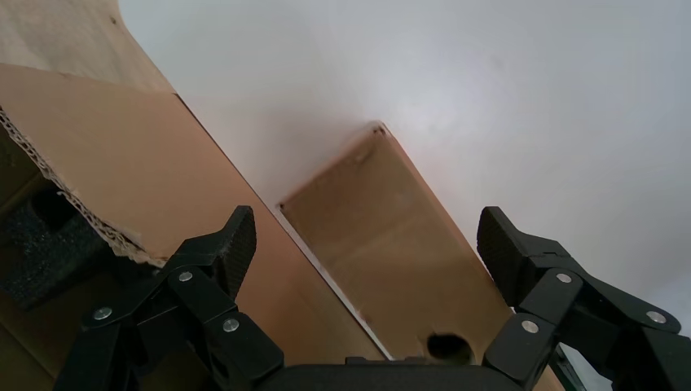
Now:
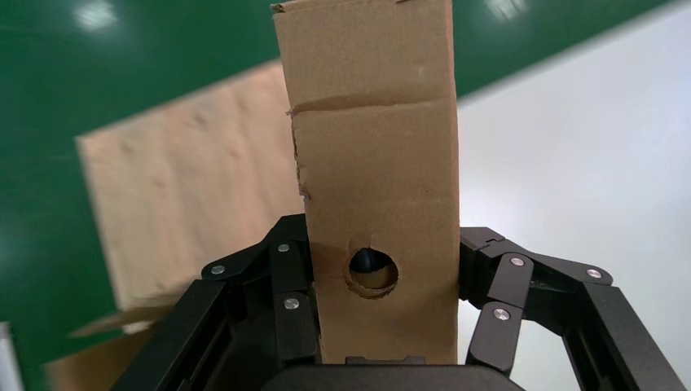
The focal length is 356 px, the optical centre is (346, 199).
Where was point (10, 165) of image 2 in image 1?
out of view
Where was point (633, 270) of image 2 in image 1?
[652, 25]
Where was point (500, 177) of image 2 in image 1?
out of view
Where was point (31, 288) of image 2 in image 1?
out of view
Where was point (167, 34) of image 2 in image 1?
out of view
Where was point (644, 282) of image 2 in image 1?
[670, 40]
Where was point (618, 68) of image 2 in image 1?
out of view
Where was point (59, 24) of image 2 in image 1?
out of view
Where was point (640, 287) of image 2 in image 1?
[661, 52]
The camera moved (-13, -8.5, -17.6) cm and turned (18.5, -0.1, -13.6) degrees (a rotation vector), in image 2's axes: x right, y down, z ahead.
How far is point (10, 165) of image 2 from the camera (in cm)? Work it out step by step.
In image 1: out of view, so can't triangulate
Estimated depth: about 54.2 cm
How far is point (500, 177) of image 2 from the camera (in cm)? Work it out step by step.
In image 1: out of view, so can't triangulate
Estimated depth: about 51.3 cm
